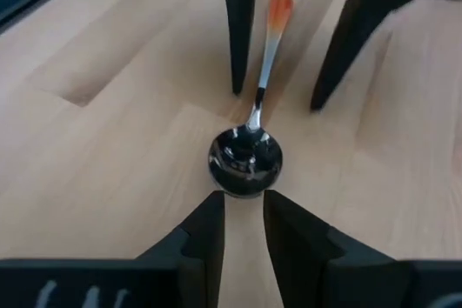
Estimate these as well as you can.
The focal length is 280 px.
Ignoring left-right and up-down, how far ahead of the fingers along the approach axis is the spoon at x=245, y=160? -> 25 mm
